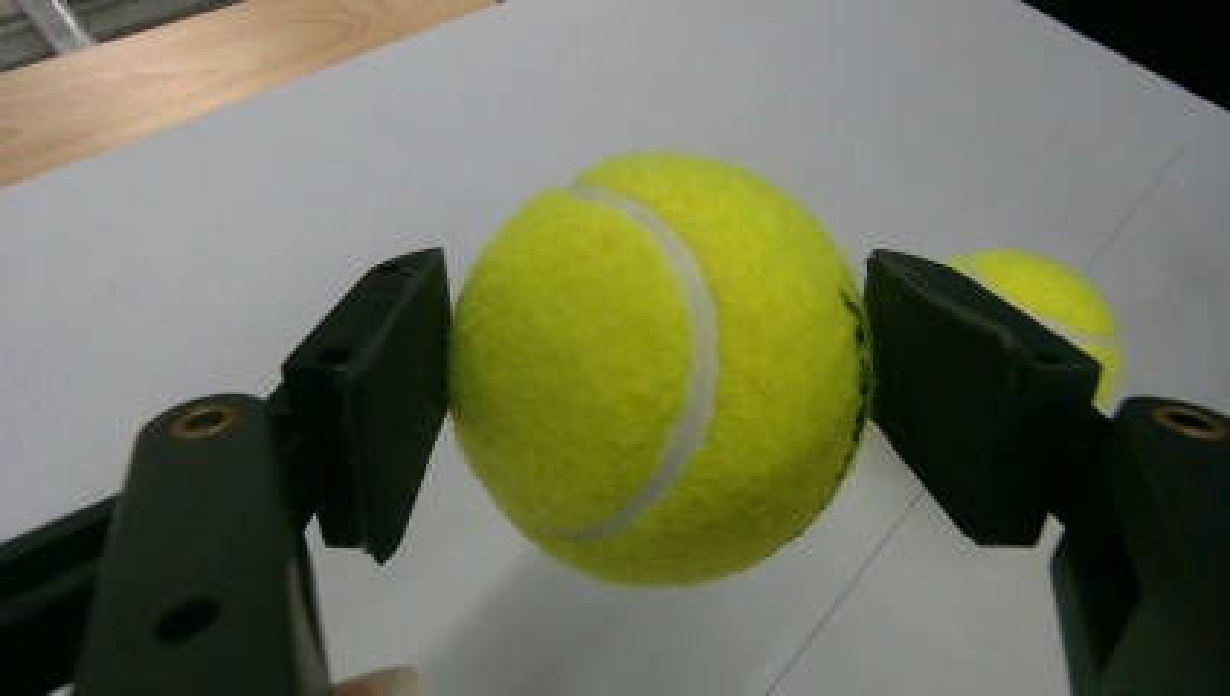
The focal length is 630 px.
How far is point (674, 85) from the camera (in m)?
0.312
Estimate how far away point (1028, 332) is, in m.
0.081
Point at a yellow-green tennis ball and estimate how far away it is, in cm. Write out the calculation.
Position in the image: (1022, 276)
Edge pixels: (994, 249), (1117, 368)
Apparent span = √((1117 - 994)² + (368 - 249)²) = 171 px
Physical span ≈ 4.7 cm
Distance from the camera = focal length × physical span / apparent span = 630 × 4.7 / 171 = 17.3 cm
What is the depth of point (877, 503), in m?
0.205
